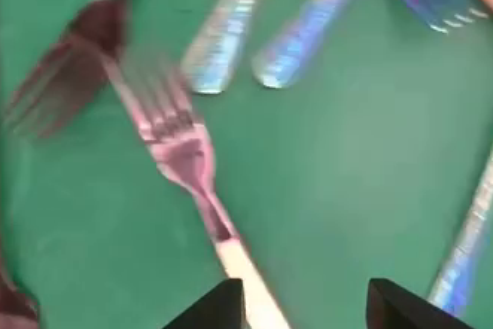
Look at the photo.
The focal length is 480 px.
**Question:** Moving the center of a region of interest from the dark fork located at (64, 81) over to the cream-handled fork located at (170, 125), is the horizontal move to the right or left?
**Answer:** right

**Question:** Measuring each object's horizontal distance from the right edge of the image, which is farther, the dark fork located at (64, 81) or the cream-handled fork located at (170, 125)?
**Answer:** the dark fork

